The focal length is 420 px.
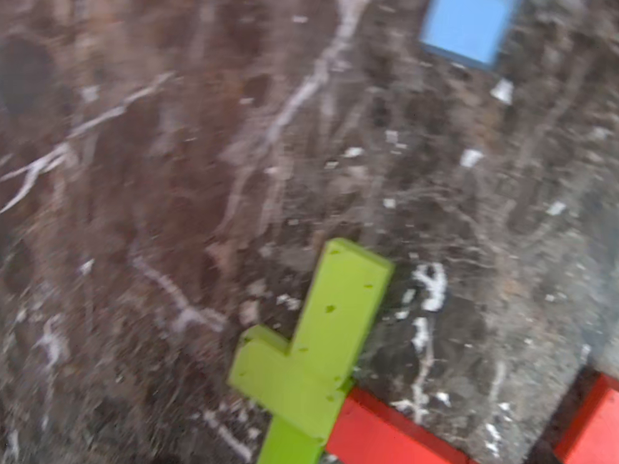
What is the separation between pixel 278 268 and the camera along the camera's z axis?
0.733 ft

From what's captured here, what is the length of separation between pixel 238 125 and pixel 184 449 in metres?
0.18

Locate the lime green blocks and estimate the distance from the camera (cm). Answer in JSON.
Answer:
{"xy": [316, 366], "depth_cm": 20.1}

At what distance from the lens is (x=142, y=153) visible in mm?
257

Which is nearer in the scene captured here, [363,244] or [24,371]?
[363,244]

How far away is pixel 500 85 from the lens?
0.17 m

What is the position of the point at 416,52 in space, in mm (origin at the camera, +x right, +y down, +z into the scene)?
(48, -75, 184)

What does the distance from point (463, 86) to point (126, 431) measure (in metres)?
0.28

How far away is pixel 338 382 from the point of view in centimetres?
19.7

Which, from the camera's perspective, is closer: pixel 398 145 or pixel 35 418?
pixel 398 145

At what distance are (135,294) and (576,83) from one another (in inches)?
10.05

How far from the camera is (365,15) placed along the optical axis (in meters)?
0.19

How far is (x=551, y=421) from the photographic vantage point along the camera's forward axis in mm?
171

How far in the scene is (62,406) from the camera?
30.7 centimetres

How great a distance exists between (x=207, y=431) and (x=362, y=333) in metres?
0.12

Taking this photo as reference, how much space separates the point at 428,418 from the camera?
0.20 metres

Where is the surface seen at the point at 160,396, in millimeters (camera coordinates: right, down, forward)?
(-89, 95, 267)

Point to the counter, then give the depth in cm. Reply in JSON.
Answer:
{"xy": [152, 134], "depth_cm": 25.3}
